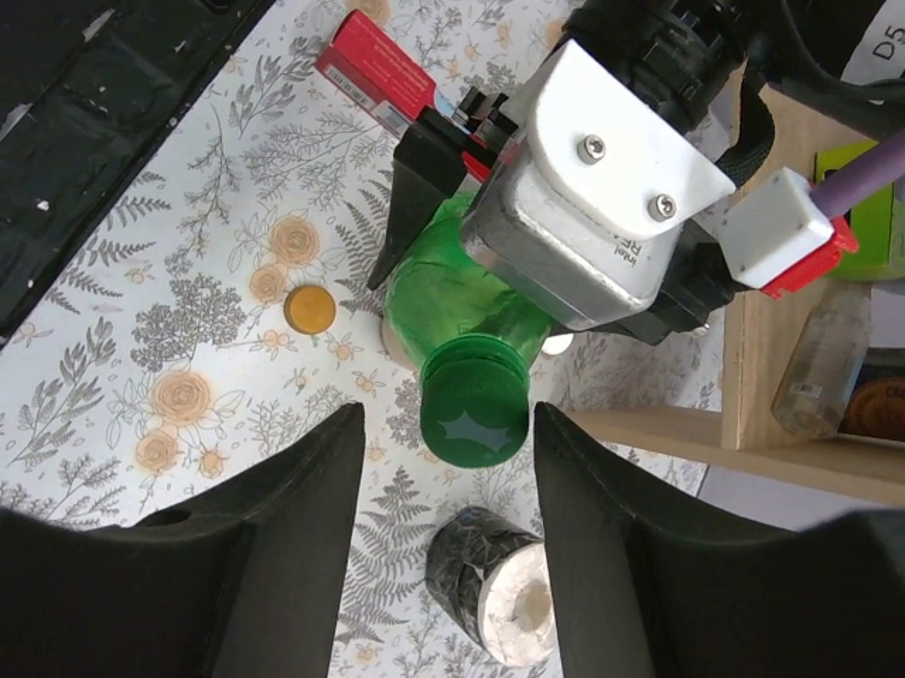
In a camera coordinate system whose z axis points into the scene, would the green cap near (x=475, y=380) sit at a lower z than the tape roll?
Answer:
yes
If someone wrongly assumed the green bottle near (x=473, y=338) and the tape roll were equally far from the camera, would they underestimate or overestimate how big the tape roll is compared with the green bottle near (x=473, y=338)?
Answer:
underestimate
